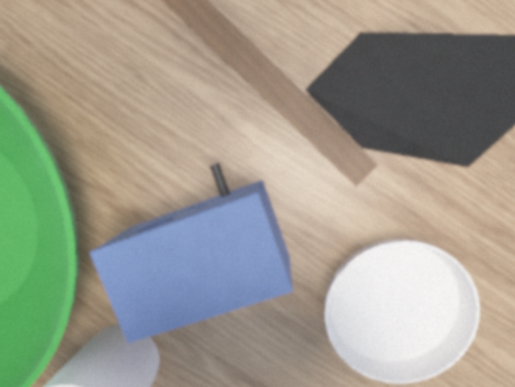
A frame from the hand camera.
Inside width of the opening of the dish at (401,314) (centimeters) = 8.3
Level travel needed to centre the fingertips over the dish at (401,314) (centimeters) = 8.2
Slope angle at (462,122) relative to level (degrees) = 74
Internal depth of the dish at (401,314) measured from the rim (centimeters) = 2.0
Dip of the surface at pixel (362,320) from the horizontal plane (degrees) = 0
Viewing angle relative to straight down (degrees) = 7
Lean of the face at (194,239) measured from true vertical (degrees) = 90
